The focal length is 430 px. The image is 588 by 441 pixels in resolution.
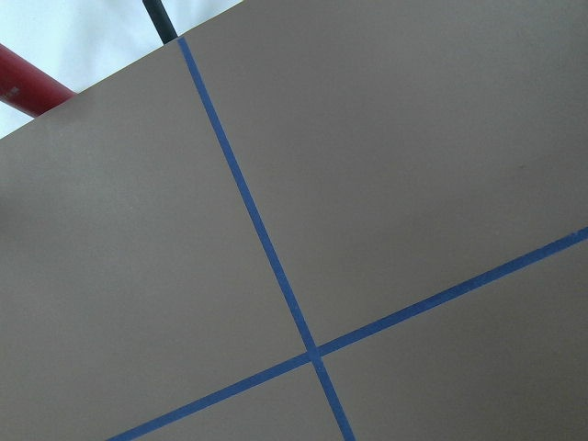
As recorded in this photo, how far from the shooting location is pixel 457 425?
1.258 feet

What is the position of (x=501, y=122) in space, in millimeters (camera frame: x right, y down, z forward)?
(203, -99, 419)

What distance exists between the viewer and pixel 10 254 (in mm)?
515

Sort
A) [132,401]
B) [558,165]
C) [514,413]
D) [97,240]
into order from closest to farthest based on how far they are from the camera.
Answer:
[514,413], [558,165], [132,401], [97,240]

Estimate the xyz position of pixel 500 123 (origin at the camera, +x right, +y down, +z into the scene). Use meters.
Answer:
(0.202, -0.098, 0.419)

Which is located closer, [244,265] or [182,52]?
[244,265]

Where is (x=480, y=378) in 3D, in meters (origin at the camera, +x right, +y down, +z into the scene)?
(0.168, 0.141, 0.386)

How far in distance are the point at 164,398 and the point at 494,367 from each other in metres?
0.325

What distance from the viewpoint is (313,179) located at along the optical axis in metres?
0.450

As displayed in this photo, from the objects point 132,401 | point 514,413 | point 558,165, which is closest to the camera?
point 514,413

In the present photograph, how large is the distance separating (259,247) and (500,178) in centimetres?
24.8

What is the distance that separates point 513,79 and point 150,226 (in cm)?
41.1

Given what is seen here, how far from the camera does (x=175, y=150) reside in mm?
491

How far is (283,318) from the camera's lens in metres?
0.432

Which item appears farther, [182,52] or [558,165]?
[182,52]

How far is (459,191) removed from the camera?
41.7 centimetres

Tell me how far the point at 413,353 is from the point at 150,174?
0.343 metres

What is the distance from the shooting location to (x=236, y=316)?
0.443 metres

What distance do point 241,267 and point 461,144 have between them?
256 millimetres

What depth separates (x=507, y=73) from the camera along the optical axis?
425 mm

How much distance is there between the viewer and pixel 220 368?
1.436 ft

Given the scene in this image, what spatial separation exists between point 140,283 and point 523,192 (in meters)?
0.405

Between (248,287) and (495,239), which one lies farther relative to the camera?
(248,287)
